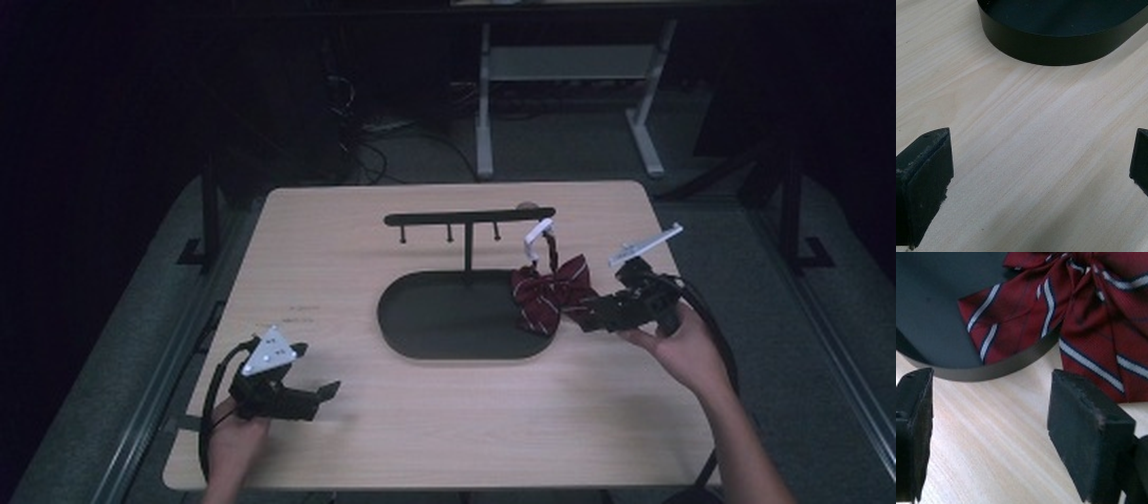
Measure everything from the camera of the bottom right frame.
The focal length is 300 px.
The camera sees point (1087, 335) at a depth of 176 millimetres.
Of point (1099, 440) and point (1064, 271), the one in front from the camera's view is point (1099, 440).
The camera depth at point (1102, 336) is 174 millimetres.
The distance from the camera to point (1056, 302) is 190 millimetres.
The z-distance from the camera to point (1005, 278) is 220 millimetres.
The distance between the lens and point (1081, 358) is 183 millimetres.
